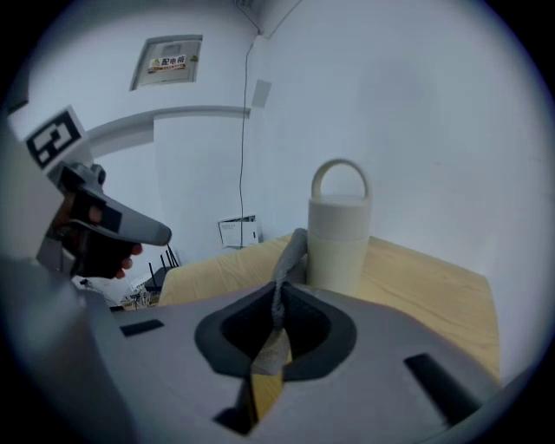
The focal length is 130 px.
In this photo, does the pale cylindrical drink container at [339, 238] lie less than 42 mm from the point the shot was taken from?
No
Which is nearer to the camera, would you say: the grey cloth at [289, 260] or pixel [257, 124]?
The grey cloth at [289, 260] is closest.
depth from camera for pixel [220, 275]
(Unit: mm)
Around 275 mm.
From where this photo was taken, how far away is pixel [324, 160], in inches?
19.6 in or so.
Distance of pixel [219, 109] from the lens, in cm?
Estimated at 69.8 cm.
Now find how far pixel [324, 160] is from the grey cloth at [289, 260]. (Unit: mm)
Looks like 501 mm.
